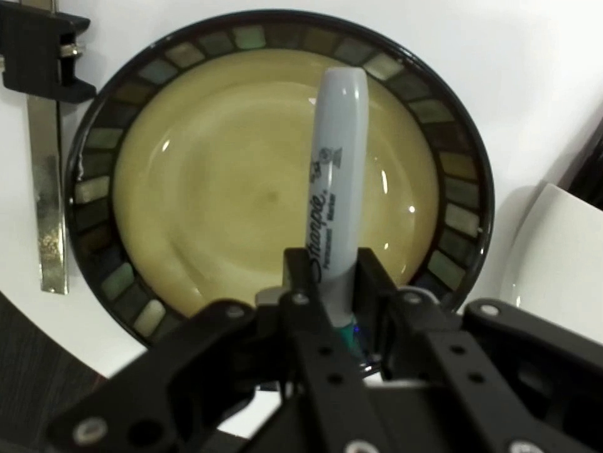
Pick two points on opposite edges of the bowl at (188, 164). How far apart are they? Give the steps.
Real span ≈ 18.7 cm
Edge pixels: (67, 193), (483, 145)
Span in pixels = √((483 − 67)² + (193 − 145)²) = 419 px
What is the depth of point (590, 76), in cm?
22.6
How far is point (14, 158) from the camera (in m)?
0.28
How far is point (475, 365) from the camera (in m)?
0.09
